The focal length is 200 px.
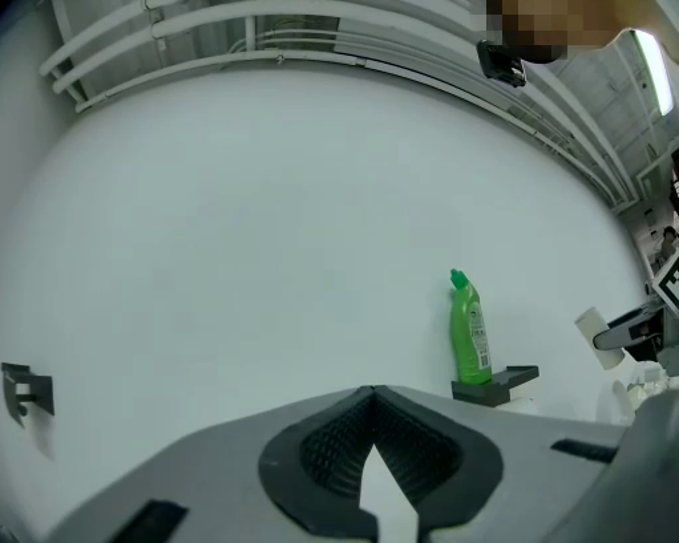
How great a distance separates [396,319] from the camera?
0.364 metres

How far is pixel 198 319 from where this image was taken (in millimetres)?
331

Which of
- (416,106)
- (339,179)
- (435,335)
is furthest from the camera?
(416,106)

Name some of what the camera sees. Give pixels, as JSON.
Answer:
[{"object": "small dark bracket", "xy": [23, 388]}]

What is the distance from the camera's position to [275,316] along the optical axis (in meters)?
0.346

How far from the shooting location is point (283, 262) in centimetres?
38.6

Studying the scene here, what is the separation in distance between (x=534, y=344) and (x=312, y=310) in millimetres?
587

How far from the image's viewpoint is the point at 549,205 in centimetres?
65.5

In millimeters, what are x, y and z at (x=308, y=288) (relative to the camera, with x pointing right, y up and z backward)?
(-57, -32, -371)

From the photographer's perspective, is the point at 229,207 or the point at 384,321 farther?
the point at 229,207

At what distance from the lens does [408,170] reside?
537 mm

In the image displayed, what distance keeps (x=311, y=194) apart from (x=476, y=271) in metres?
0.443

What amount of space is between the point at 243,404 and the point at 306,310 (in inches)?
7.74

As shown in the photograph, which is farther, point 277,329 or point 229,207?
point 229,207

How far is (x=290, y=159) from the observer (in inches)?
19.56

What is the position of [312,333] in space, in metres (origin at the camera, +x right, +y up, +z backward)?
(-0.048, -0.108, -0.340)

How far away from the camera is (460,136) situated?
2.324 ft

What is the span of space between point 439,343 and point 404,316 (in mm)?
92
